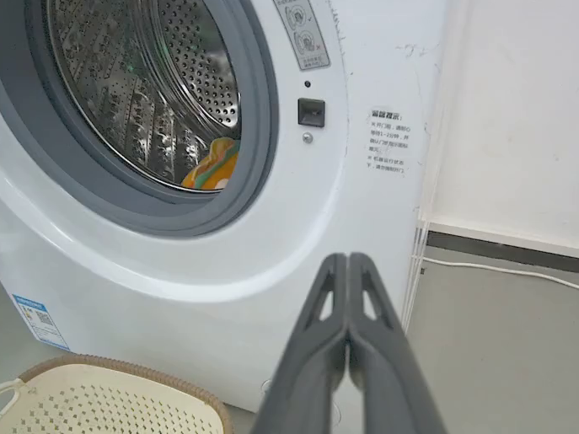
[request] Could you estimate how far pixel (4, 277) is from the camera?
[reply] About 67 centimetres from the camera.
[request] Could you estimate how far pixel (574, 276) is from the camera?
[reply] About 82 centimetres from the camera.
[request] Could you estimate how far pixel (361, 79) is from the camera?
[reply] About 29 centimetres from the camera.
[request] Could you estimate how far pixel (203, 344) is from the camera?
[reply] About 55 centimetres from the camera.
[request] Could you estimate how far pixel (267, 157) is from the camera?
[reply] About 38 centimetres from the camera.
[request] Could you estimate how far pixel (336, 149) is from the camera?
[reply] About 35 centimetres from the camera.
